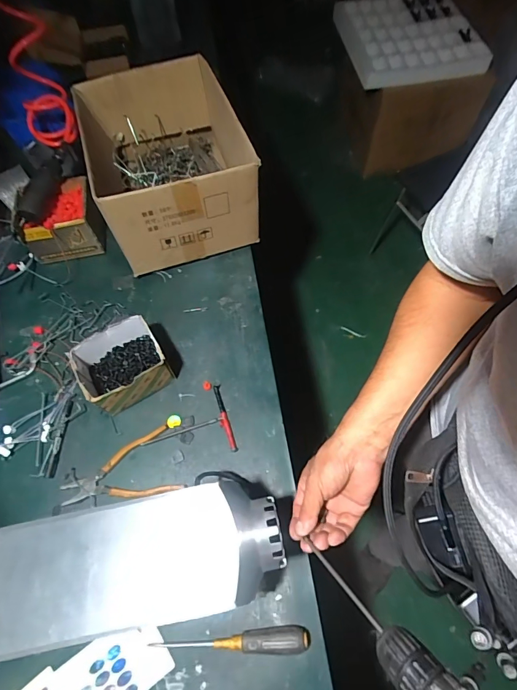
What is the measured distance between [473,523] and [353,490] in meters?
0.132

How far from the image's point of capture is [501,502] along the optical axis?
12.26 inches

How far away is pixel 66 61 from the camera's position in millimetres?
1111

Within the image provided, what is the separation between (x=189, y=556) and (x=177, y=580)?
1.00 inches

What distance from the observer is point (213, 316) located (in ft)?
2.561

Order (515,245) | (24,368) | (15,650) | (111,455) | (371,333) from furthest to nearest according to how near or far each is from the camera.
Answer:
(371,333) → (24,368) → (111,455) → (15,650) → (515,245)

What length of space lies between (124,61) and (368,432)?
4.144 ft

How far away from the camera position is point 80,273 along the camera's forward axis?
850 millimetres

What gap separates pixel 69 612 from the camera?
40.1 cm

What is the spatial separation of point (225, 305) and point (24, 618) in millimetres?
568

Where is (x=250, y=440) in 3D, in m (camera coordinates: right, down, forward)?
(-0.015, 0.170, 0.671)

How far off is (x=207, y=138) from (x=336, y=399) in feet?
3.566

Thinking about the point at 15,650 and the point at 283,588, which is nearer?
the point at 15,650

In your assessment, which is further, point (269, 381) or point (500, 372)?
point (269, 381)

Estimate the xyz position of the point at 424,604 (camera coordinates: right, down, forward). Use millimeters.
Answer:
(493, 771, 1116)

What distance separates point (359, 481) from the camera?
0.441m

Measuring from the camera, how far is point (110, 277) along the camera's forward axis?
858 millimetres

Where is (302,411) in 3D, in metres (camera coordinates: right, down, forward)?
(0.184, 0.280, 1.578)

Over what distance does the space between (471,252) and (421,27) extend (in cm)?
192.0

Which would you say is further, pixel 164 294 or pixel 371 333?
pixel 371 333

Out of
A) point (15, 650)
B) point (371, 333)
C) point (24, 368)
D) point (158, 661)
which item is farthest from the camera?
point (371, 333)

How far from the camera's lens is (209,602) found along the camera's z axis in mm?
409

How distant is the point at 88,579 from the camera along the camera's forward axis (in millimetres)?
415
